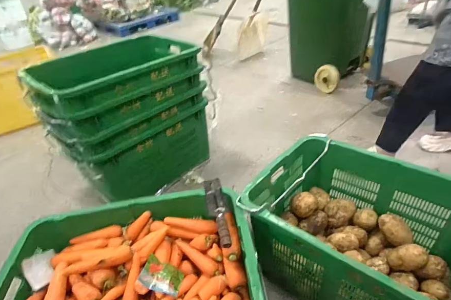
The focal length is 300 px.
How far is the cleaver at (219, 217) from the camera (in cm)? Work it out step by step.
Opposite edges: (210, 180), (228, 248)
True span ≈ 21.8 cm
Apparent span = √((228 − 210)² + (248 − 180)²) = 70 px
Depth = focal length × true span / apparent span = 300 × 21.8 / 70 = 93.4 cm
